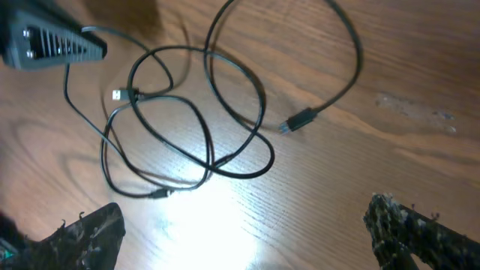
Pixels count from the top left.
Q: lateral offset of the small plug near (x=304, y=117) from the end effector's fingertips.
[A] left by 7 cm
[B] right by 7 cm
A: B
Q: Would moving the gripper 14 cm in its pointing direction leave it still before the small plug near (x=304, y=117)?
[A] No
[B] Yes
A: B
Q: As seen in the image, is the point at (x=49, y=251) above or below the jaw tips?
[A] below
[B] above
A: A
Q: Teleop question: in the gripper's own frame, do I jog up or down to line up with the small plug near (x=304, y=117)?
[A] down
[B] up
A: A
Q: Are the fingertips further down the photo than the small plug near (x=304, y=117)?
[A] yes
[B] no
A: A
